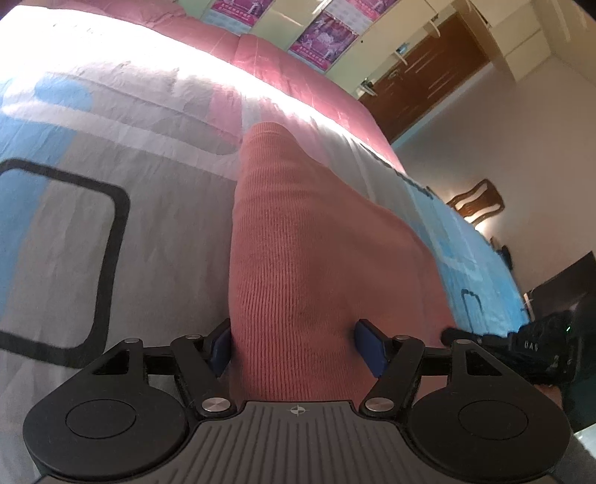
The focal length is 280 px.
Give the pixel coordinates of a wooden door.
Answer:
[428,75]

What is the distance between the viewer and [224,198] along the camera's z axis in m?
0.169

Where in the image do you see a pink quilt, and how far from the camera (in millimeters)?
(283,70), 1092 millimeters

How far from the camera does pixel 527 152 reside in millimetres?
1994

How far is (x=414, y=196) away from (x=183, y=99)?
1.253ft

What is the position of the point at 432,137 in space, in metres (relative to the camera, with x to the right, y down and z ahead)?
(1.660, -1.520, 3.024)

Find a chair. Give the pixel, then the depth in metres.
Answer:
(476,200), 2.452 metres

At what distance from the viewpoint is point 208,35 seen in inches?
39.30

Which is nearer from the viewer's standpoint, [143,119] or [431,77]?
[143,119]

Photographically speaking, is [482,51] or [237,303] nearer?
[237,303]

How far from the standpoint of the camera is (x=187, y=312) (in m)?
0.120

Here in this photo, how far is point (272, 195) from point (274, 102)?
194 mm

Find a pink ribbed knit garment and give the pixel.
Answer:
[313,260]

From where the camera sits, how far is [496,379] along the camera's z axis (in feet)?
0.204

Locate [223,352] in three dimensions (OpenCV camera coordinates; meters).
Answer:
(-0.031, 0.038, 0.107)

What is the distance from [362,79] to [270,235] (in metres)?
2.713

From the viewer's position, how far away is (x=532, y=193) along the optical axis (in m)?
1.964

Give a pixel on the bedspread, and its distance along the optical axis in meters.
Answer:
(111, 209), 0.115 meters

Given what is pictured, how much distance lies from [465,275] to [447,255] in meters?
0.063

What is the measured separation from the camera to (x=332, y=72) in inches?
82.53

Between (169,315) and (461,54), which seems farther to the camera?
(461,54)

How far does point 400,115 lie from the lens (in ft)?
9.995
